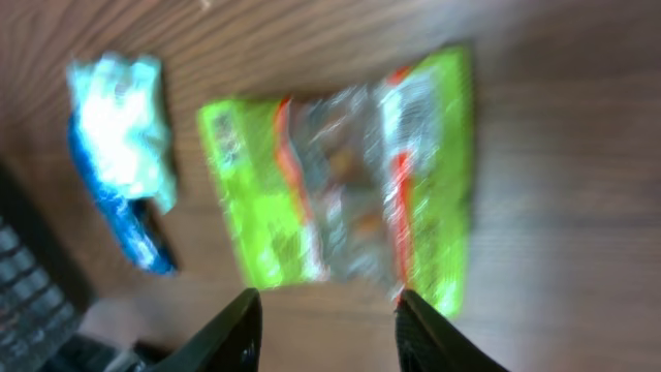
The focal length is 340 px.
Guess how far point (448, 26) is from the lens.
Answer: 16.0 cm
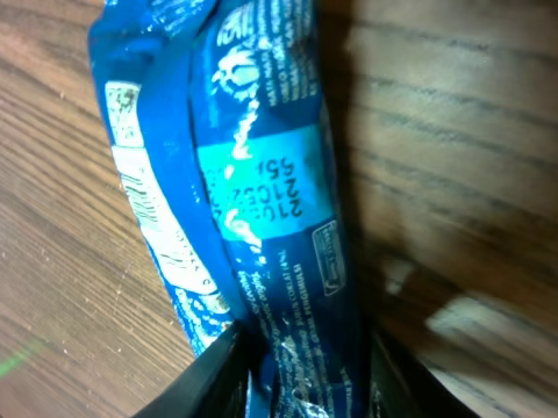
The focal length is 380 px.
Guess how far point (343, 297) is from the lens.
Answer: 7.9 cm
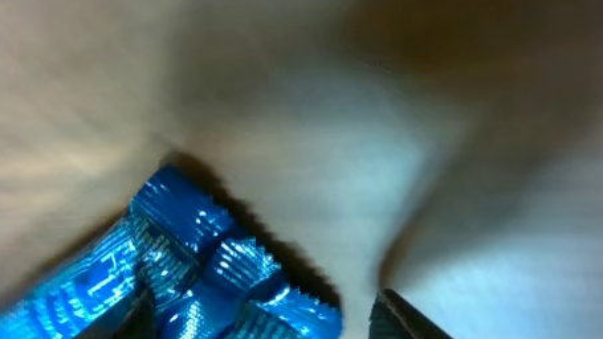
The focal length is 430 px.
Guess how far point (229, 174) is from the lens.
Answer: 9.3 cm
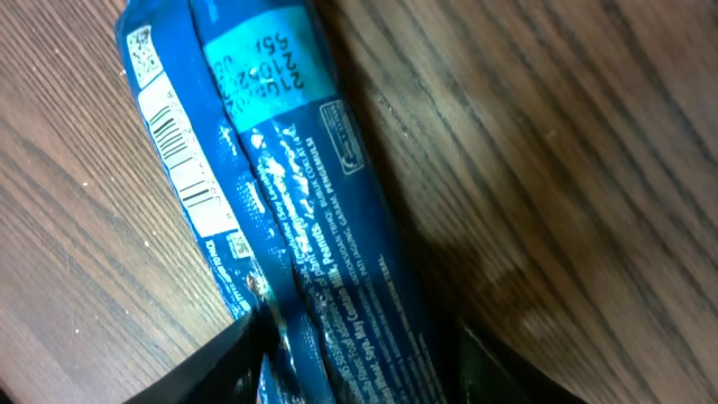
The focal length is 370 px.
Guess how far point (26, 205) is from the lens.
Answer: 15.4 cm
